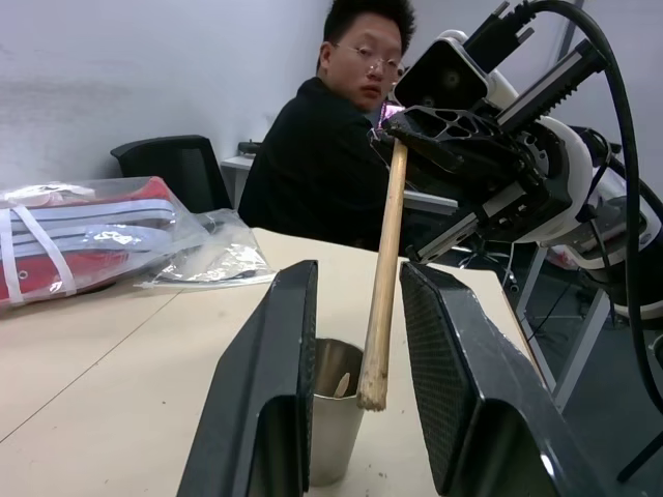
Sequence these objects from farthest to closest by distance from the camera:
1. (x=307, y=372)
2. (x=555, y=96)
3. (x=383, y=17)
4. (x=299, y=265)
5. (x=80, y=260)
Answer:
1. (x=383, y=17)
2. (x=80, y=260)
3. (x=555, y=96)
4. (x=299, y=265)
5. (x=307, y=372)

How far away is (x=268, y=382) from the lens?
60 millimetres

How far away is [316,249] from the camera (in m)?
0.71

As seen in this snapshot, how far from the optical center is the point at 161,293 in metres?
0.49

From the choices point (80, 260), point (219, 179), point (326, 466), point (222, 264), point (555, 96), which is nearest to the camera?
point (555, 96)

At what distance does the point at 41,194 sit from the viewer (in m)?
0.45

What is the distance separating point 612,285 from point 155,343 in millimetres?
390

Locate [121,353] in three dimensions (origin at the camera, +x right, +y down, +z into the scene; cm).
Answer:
(-19.4, 9.7, 37.9)

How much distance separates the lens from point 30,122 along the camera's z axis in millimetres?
628

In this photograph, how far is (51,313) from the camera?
0.42 meters

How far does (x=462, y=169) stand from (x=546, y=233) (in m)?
0.09

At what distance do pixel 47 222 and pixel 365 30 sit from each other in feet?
2.35

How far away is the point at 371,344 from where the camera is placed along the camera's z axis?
8.5 centimetres

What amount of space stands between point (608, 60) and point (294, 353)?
0.626 ft

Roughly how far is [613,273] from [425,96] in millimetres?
162

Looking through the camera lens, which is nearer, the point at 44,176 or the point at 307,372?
the point at 307,372

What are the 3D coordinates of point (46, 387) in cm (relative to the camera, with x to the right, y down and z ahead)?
(-22.7, 11.0, 32.3)

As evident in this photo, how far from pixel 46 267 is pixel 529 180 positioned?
44.9 centimetres

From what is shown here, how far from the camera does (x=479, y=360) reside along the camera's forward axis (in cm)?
6.3

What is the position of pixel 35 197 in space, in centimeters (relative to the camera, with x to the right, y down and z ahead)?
(-32.3, -5.9, 44.4)

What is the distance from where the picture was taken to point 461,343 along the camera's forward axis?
6.5 cm

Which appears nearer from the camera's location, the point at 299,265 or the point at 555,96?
the point at 299,265

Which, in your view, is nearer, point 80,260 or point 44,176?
point 80,260
